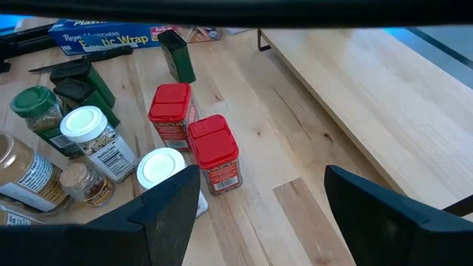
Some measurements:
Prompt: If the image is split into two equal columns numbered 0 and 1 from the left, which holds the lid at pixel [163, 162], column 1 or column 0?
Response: column 0

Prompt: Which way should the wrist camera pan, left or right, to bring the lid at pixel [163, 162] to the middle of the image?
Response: left

